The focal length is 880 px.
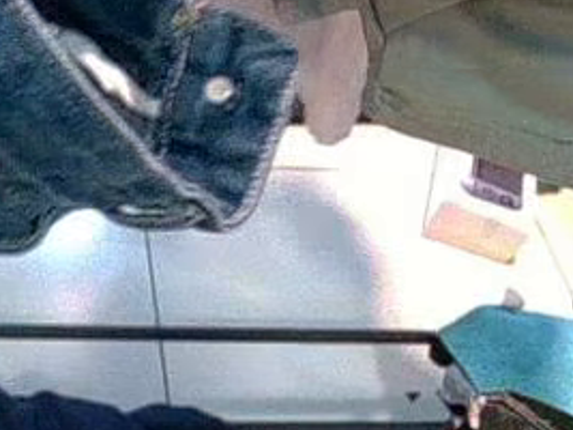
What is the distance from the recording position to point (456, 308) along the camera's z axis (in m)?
1.056

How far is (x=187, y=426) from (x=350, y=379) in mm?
247

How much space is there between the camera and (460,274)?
3.620 feet

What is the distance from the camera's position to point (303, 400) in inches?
35.48

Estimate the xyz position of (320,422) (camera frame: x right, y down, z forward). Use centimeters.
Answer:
(3.4, 21.1, 88.4)

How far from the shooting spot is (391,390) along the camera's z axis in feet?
3.099

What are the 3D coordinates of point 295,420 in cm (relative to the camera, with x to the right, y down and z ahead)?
(0.8, 20.9, 87.9)

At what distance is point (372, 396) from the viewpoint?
0.929 meters

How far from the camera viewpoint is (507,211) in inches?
43.81

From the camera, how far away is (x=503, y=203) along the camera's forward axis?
111.9 centimetres

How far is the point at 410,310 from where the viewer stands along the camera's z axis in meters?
1.031

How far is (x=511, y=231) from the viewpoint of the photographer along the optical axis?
3.642 ft

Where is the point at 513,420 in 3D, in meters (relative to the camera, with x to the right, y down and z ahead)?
(0.027, 0.025, 0.107)
